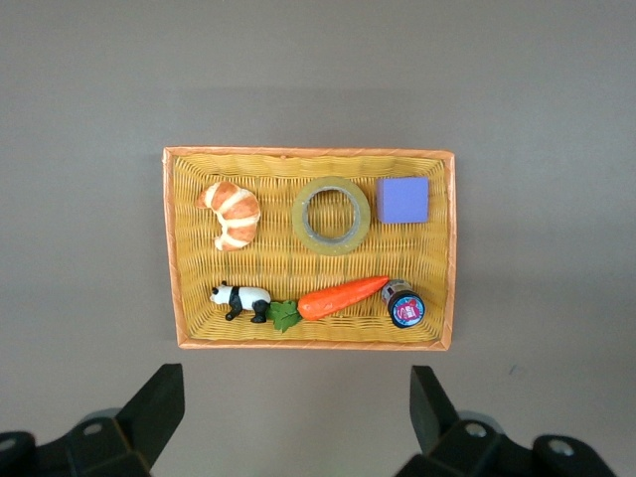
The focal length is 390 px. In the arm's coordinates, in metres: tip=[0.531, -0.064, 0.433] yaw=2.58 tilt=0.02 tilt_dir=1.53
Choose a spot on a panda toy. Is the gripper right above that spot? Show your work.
Panda toy: at (241, 298)
Going straight down, the gripper lands at: (312, 253)
Offset right in the image ~ -0.105 m
Offset up in the image ~ -0.062 m
Image right, in the arm's axes = (cos(yaw), sin(yaw)) = (cos(2.58), sin(2.58)) = (-0.846, 0.533)
Image up, in the arm's axes = (-sin(yaw), cos(yaw)) = (-0.533, -0.846)
Move = offset right * image right + offset up * image up = -0.105 * (-0.846, 0.533) + (-0.062) * (-0.533, -0.846) = (0.122, -0.004) m
Goal = tip + move = (0.531, -0.064) + (0.122, -0.004) = (0.653, -0.068) m
Length of the move = sqrt(0.122**2 + (-0.004)**2) = 0.122 m
Lined up (within 0.02 m)? 0.122 >= 0.02, so no
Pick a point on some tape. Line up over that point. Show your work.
Tape: at (325, 245)
Going straight down, the gripper lands at: (312, 253)
Offset right in the image ~ 0.020 m
Offset up in the image ~ 0.016 m
Image right, in the arm's axes = (cos(yaw), sin(yaw)) = (cos(2.58), sin(2.58)) = (-0.846, 0.533)
Image up, in the arm's axes = (-sin(yaw), cos(yaw)) = (-0.533, -0.846)
Move = offset right * image right + offset up * image up = 0.020 * (-0.846, 0.533) + 0.016 * (-0.533, -0.846) = (-0.025, -0.003) m
Goal = tip + move = (0.531, -0.064) + (-0.025, -0.003) = (0.506, -0.067) m
Length of the move = sqrt((-0.025)**2 + (-0.003)**2) = 0.025 m
Lined up before moving (within 0.02 m)? 0.025 >= 0.02, so no
